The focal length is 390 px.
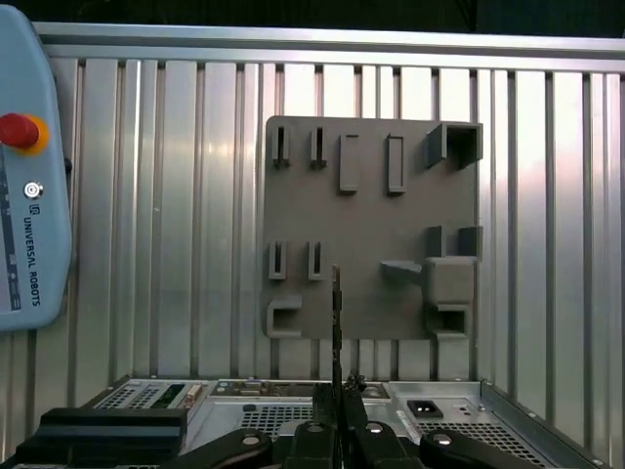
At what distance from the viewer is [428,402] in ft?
1.17

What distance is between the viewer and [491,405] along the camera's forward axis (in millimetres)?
347

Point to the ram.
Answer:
(337, 313)

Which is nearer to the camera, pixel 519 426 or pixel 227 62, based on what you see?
pixel 519 426

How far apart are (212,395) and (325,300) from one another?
0.13 meters

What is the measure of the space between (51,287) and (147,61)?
0.23 metres

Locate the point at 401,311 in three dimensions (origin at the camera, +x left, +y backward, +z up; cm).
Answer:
(-8.8, -37.8, -7.0)

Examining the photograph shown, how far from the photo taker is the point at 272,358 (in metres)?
0.38

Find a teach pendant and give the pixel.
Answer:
(29, 166)

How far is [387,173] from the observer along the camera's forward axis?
0.38m

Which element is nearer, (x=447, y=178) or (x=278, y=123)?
(x=278, y=123)

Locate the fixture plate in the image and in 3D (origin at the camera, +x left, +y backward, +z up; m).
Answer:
(371, 225), at (-0.058, -0.376, 0.014)

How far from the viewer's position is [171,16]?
1.16 meters

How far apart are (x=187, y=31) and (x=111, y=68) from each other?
0.08 m

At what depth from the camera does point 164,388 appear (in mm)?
341

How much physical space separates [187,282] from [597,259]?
414mm

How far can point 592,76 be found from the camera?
15.52 inches

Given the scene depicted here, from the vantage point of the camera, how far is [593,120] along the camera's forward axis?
39.4 centimetres

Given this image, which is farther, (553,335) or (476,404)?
(553,335)

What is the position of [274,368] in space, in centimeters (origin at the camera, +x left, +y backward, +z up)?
(3.6, -38.0, -12.7)
